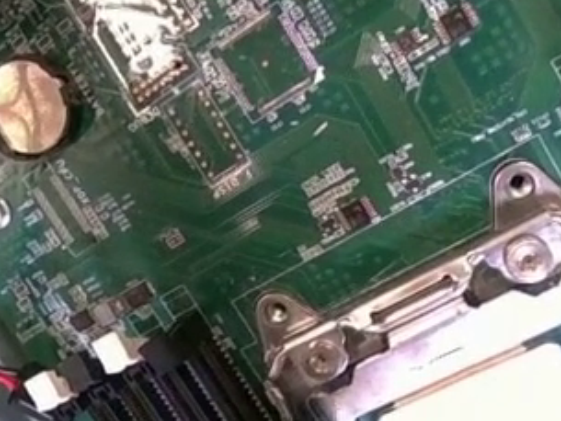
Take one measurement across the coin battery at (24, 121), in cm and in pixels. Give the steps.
Physical size ≈ 2.1 cm
Edge pixels: (24, 59), (24, 157)
Apparent size = 157 − 59 = 98 px
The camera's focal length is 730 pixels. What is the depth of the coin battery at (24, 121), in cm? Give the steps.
Depth = focal length × physical size ÷ apparent size = 730 × 2.1 ÷ 98 = 15.6 cm
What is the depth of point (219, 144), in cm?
15.3
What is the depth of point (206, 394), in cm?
16.9
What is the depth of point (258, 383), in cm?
16.7
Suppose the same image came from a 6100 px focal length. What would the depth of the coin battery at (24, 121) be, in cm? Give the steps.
Depth = focal length × physical size ÷ apparent size = 6100 × 2.1 ÷ 98 = 130.7 cm
